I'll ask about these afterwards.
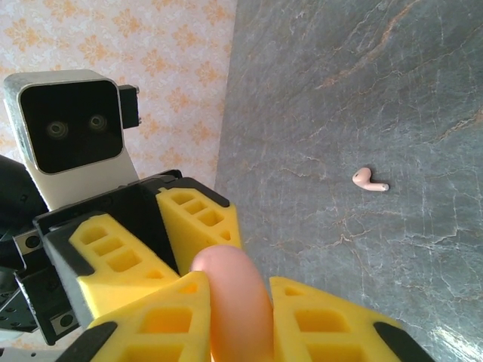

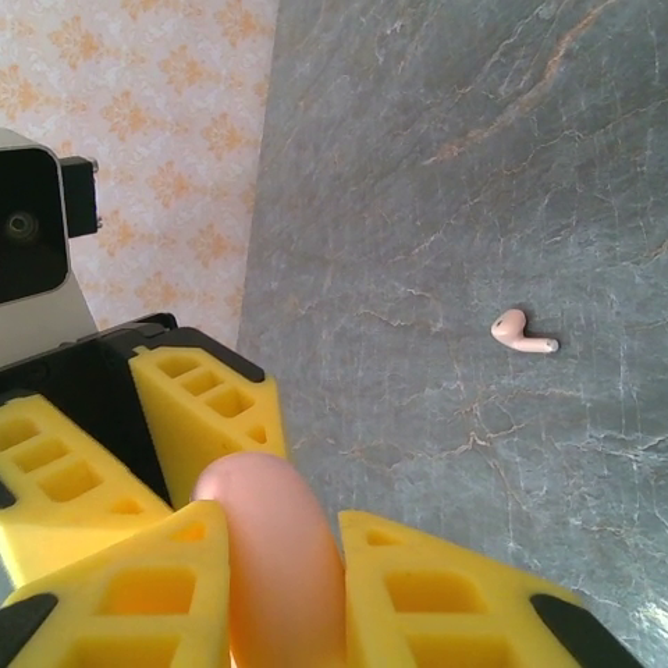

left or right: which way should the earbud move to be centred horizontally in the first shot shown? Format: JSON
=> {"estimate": "left"}
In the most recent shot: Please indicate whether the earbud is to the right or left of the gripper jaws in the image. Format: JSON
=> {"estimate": "right"}
